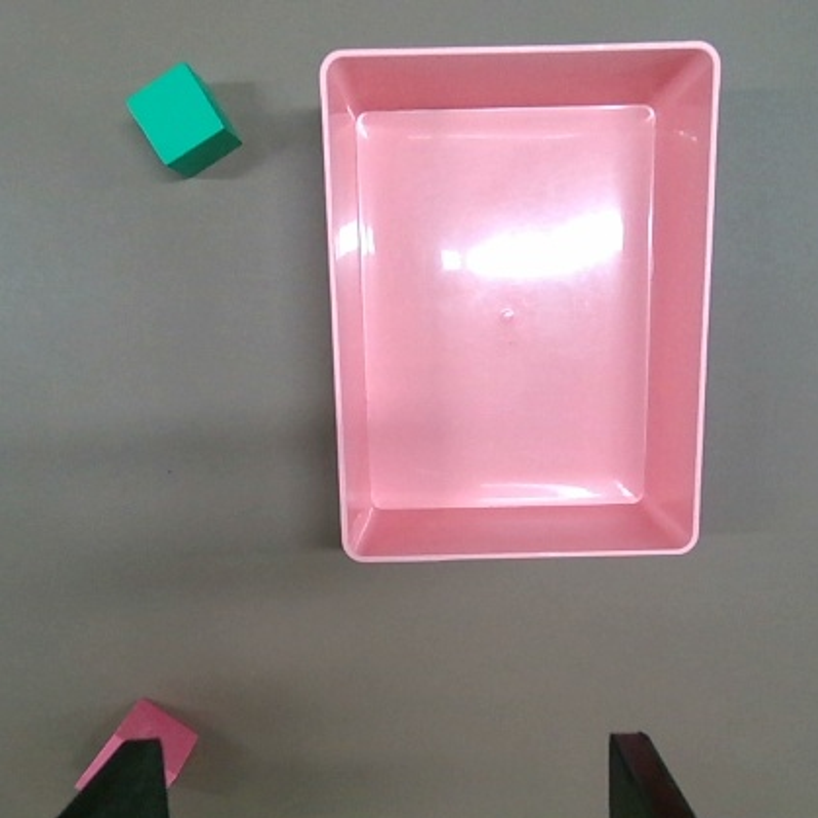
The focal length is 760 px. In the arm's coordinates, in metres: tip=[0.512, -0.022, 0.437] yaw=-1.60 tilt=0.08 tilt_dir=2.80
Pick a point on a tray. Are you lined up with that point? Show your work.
Tray: at (697, 293)
Spot straight below the gripper: (432, 438)
Gap right in the image: about 0.173 m
Gap up in the image: about 0.106 m
Image right, in the arm's axes = (cos(yaw), sin(yaw)) = (cos(-1.60), sin(-1.60)) = (-0.029, -1.000)
Image up, in the arm's axes = (-sin(yaw), cos(yaw)) = (1.000, -0.029)
Move = gap right * image right + gap up * image up = 0.173 * (-0.029, -1.000) + 0.106 * (1.000, -0.029) = (0.101, -0.176) m
New position = tip + move = (0.512, -0.022) + (0.101, -0.176) = (0.613, -0.198) m
Distance to move = sqrt(0.101^2 + (-0.176)^2) = 0.203 m
Lined up (within 0.02 m)? 0.203 >= 0.02, so no
